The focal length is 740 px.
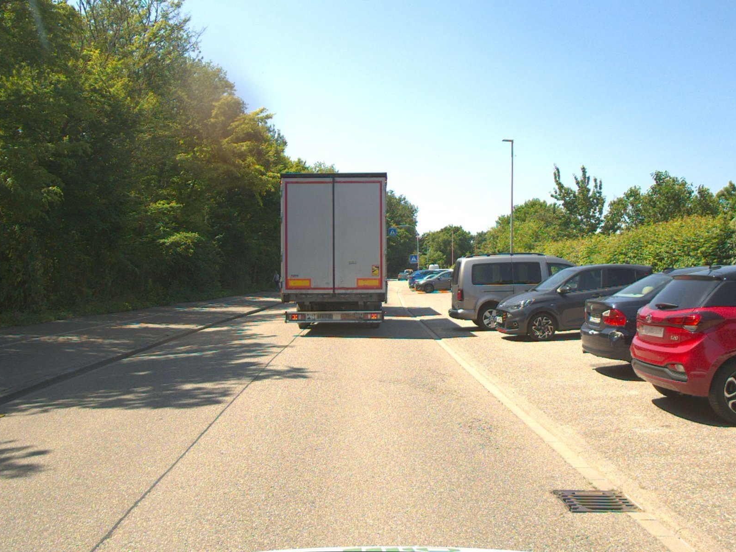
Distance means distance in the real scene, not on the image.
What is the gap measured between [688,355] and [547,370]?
4134 mm

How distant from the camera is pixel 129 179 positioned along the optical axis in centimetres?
2597

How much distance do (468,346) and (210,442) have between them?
29.6 feet

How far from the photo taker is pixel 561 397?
29.7ft

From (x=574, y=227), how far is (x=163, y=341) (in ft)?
95.5

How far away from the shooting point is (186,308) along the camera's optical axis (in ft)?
98.7

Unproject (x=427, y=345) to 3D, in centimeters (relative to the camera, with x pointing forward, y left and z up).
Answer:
(1531, -123, -137)

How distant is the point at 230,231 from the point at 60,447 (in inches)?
1681

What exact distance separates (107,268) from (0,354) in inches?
612

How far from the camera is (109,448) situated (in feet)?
21.4

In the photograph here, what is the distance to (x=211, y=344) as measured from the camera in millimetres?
16402

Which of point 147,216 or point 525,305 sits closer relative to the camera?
point 525,305

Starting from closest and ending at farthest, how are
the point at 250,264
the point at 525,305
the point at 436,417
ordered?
the point at 436,417, the point at 525,305, the point at 250,264

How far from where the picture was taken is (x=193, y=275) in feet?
142

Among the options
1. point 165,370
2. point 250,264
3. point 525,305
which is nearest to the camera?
point 165,370

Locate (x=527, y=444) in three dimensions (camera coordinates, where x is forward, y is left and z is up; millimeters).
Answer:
(6868, -1468, -1479)

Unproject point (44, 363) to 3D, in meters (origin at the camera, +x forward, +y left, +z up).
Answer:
(12.62, 5.51, -1.41)

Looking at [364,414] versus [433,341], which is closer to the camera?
[364,414]

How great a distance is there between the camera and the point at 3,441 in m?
7.06

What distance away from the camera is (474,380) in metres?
10.6

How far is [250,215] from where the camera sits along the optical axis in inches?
2247

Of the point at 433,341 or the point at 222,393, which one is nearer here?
the point at 222,393

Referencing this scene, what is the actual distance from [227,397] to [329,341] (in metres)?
7.31
